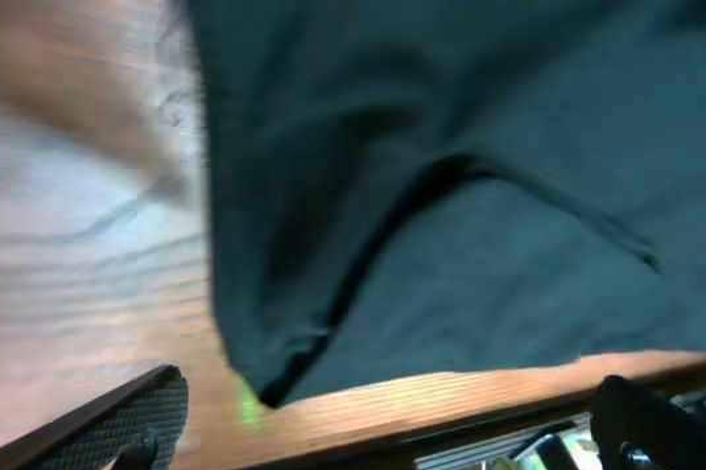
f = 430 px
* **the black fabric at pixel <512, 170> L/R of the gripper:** Right.
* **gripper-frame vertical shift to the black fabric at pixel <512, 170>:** Up: 0.031m.
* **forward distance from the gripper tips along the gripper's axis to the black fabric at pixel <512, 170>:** 0.065m.
